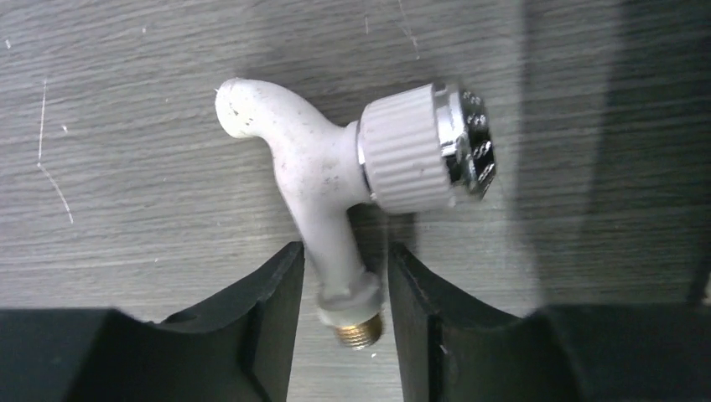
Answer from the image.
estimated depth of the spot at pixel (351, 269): 133 mm
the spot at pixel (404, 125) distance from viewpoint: 102 mm
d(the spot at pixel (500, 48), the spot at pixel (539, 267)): 85 mm
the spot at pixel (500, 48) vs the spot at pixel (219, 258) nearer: the spot at pixel (500, 48)
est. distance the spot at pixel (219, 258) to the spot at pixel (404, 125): 106 mm
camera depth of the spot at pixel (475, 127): 104 mm
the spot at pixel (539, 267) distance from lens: 145 mm
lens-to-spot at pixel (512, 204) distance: 137 mm
